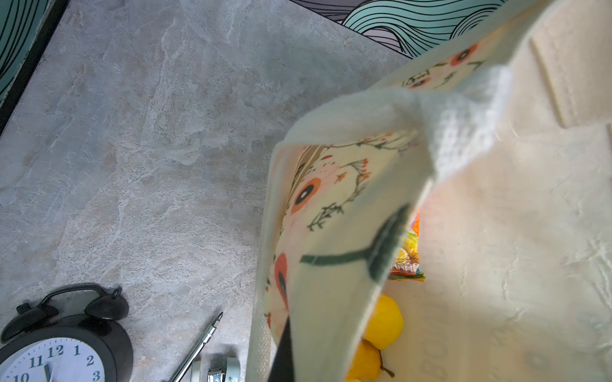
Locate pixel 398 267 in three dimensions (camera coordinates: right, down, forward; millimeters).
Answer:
(111, 87, 269)

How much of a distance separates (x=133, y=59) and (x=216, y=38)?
12.5cm

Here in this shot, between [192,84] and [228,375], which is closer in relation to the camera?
[228,375]

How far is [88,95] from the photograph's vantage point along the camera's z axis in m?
0.274

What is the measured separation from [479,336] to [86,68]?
1.835 feet

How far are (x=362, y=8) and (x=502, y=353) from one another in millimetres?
564

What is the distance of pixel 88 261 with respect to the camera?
9.25 inches

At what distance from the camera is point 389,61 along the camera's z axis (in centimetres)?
49.4

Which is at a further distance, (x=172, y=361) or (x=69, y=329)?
(x=172, y=361)

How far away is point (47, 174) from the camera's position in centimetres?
24.1

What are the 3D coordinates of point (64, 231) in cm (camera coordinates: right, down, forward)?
(-27.0, 4.2, 23.4)

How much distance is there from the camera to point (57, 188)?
24.1cm

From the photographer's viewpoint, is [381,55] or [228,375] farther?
[381,55]

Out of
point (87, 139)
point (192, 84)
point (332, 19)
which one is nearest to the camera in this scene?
point (87, 139)

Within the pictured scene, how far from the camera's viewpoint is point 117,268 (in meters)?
0.243

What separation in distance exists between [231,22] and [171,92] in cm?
16.2

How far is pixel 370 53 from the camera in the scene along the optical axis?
1.569 ft

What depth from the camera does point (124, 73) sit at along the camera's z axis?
29.6cm

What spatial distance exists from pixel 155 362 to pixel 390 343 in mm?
275

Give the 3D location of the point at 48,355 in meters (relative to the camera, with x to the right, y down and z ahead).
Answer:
(-0.235, 0.141, 0.187)

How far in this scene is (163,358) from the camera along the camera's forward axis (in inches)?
9.39

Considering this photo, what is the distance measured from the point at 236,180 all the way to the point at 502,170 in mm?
311

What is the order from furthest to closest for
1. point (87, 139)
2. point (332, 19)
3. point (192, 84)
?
point (332, 19) > point (192, 84) > point (87, 139)
